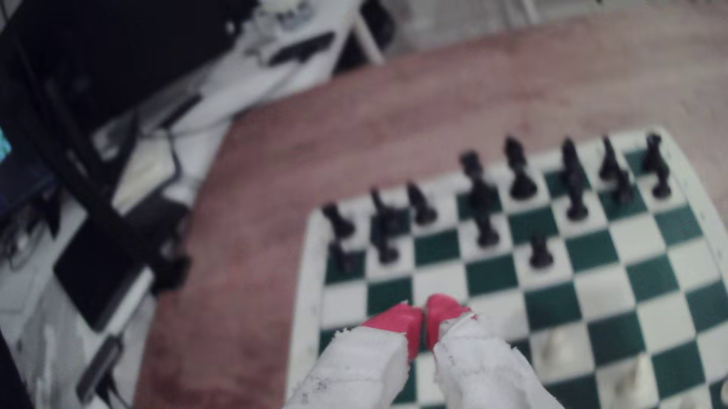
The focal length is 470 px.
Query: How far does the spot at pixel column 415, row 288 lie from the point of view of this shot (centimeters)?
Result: 31 cm.
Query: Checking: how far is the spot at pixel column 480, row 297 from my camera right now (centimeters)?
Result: 29 cm.
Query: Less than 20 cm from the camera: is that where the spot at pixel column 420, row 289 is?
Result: No.
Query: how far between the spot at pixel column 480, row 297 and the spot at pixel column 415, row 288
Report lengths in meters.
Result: 0.05 m.
